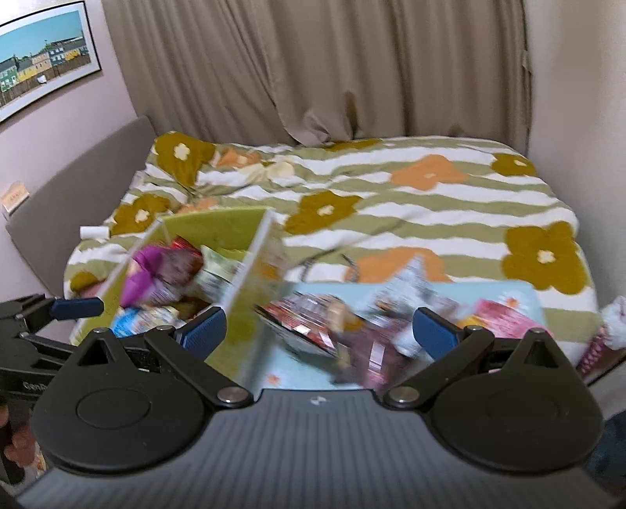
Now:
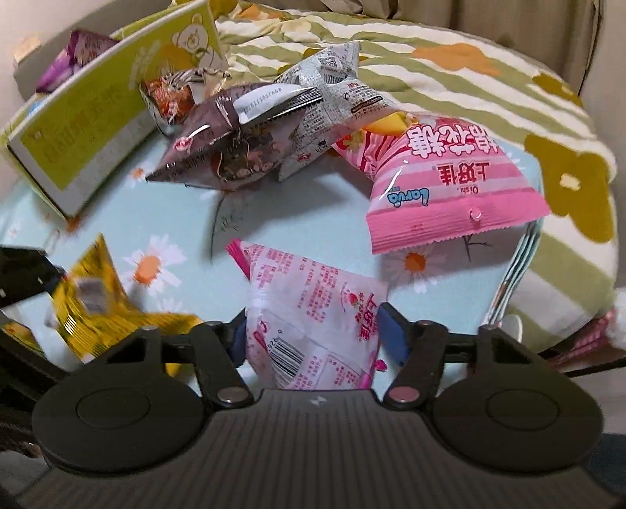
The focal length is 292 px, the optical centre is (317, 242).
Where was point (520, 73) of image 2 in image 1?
[480, 165]
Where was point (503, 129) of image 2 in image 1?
[485, 233]
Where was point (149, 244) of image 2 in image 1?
hidden
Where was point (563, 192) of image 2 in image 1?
[543, 269]
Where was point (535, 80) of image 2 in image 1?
[493, 167]
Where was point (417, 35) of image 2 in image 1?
[389, 158]
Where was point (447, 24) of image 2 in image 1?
[403, 130]
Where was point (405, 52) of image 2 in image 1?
[385, 180]
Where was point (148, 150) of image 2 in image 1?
[270, 356]
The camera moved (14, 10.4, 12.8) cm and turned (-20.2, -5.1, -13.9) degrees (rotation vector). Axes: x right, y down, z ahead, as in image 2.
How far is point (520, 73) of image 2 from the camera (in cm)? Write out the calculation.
In image 1: (480, 165)
Lens distortion: too large to triangulate
Depth by eye ≈ 61.0 cm
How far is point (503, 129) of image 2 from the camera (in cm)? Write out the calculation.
In image 1: (485, 233)
Lens distortion: too large to triangulate
Depth by eye ≈ 49.0 cm
